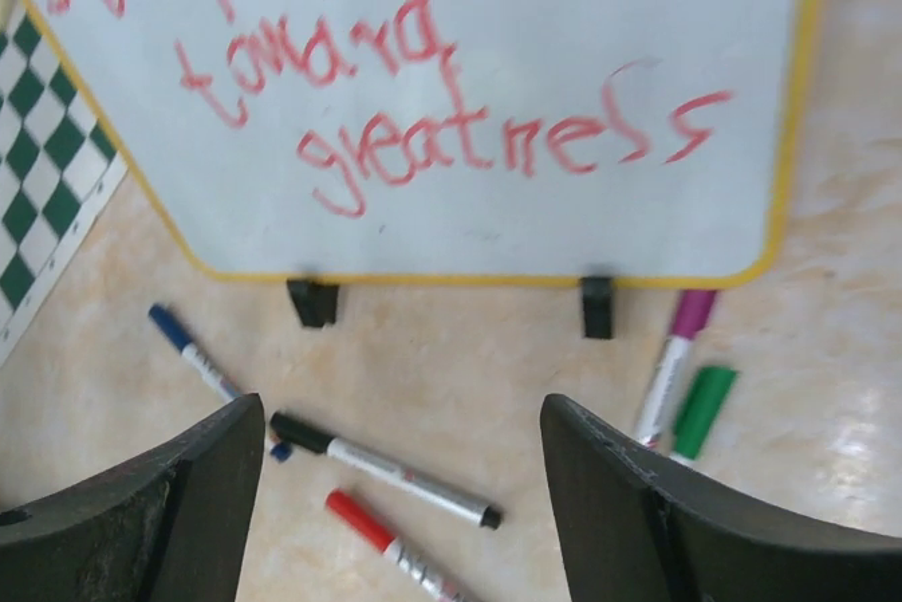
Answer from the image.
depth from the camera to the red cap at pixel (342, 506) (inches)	12.3
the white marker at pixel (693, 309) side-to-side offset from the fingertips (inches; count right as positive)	+4.8
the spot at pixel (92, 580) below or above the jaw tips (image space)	below
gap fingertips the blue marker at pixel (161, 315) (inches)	11.1
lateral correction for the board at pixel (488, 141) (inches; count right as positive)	+1.2
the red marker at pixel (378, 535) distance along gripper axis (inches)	1.3
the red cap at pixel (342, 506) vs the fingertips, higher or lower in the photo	lower
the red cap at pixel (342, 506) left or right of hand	left
